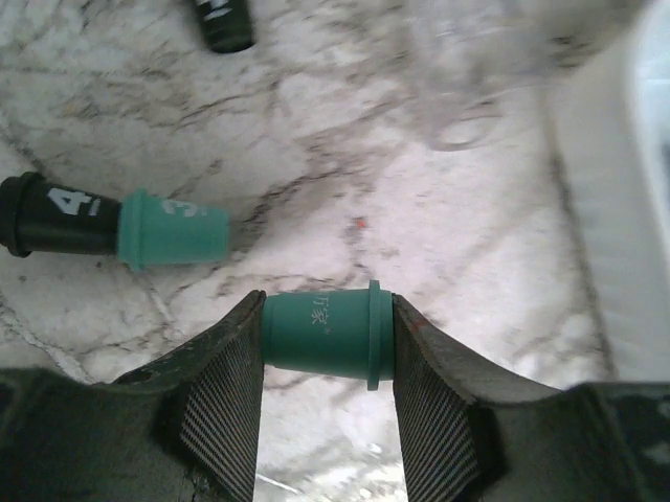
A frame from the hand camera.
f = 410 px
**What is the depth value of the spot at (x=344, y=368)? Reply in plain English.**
The depth is 13.5 centimetres.

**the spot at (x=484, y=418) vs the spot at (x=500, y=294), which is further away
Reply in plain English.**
My answer is the spot at (x=500, y=294).

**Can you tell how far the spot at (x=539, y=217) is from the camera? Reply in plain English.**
23.2 centimetres from the camera.

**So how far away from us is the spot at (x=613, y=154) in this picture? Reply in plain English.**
Approximately 18.5 centimetres.

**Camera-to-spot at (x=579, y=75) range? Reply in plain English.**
Approximately 21.0 centimetres.

